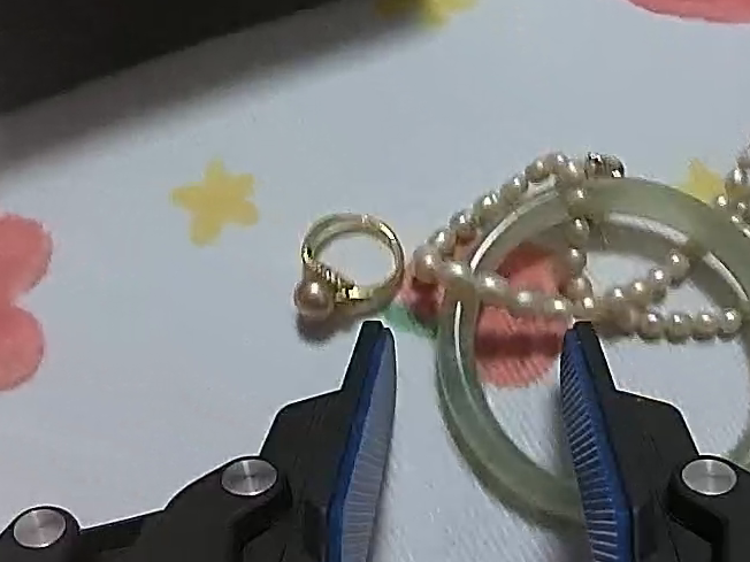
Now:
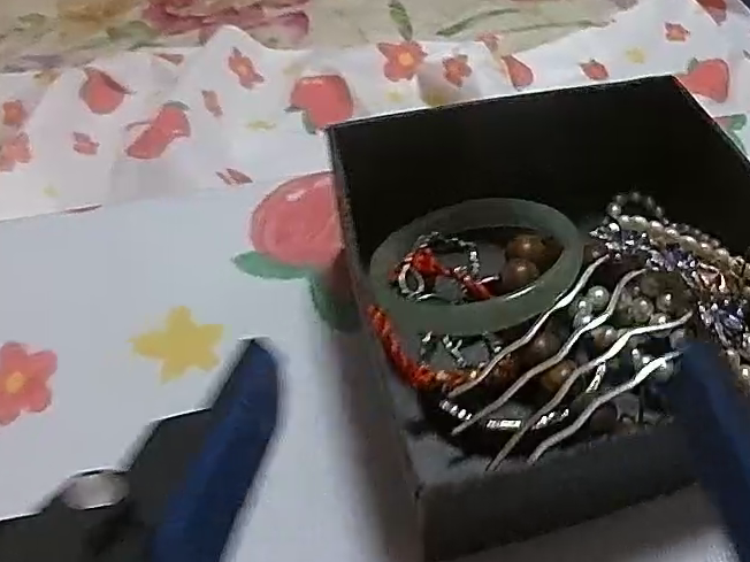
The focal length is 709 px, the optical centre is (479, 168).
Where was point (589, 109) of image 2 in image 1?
out of view
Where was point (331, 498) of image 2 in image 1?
out of view
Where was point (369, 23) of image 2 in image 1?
out of view
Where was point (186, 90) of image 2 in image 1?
out of view
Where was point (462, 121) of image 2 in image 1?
out of view
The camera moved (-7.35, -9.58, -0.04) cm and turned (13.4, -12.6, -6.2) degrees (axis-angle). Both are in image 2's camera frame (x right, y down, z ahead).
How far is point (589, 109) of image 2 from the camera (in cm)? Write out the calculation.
Match in image 1: out of view, so can't triangulate
Estimated depth: about 25.0 cm
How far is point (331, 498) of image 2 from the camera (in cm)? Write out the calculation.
Match in image 1: out of view, so can't triangulate
Estimated depth: about 18.8 cm
